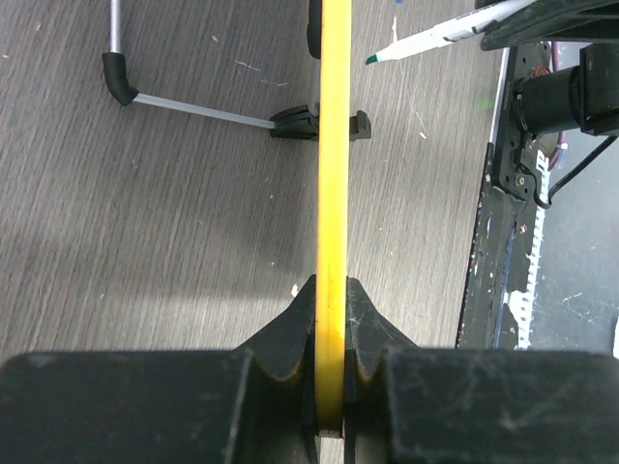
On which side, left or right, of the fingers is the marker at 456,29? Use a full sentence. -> The side of the gripper that the marker at 456,29 is on is the right.
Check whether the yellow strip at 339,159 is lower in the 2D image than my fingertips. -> No.
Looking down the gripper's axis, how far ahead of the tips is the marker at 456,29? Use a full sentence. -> Along the gripper's pointing direction, the marker at 456,29 lies ahead of the fingertips by 4.5 inches.
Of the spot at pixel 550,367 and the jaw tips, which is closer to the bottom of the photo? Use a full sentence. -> The spot at pixel 550,367 is closer to the bottom edge than the jaw tips.
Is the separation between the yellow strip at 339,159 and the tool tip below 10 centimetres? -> Yes.
